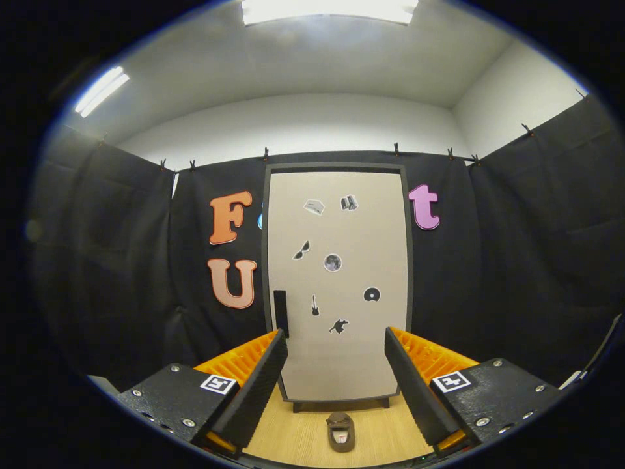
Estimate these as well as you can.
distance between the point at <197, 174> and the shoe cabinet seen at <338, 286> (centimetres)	121.5
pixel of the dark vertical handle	<280, 312>
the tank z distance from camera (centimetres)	No tank visible
